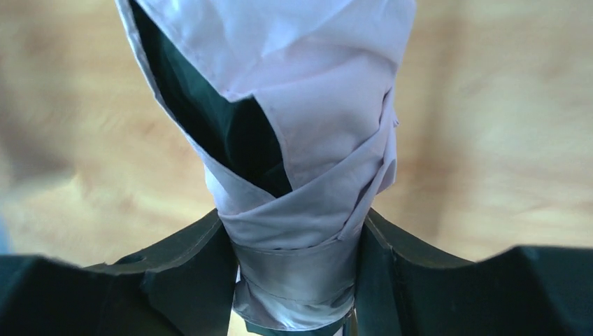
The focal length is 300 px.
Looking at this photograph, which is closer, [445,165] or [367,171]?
[367,171]

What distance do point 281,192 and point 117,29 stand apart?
305mm

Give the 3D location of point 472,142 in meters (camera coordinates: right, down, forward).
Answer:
(0.114, -0.015, 0.189)

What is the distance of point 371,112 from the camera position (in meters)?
0.083

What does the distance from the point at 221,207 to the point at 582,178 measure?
203mm

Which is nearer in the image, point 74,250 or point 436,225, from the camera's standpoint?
point 436,225

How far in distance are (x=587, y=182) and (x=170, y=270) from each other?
22.2 centimetres

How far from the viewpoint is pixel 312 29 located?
0.068m

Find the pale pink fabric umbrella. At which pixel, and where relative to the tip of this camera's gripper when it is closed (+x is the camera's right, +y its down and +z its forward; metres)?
(315, 127), offset (0.011, -0.028, -0.072)

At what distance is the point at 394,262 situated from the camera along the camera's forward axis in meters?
0.071

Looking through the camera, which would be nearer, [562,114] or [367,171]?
[367,171]

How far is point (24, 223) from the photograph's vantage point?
1.809 ft

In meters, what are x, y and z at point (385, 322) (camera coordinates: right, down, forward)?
(0.024, 0.041, 0.077)

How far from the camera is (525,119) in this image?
0.570 feet

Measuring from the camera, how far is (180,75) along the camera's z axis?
0.242 ft

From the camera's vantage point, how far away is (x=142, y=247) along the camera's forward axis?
39.8cm

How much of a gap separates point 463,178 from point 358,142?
0.486 ft

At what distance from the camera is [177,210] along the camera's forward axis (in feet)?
1.117
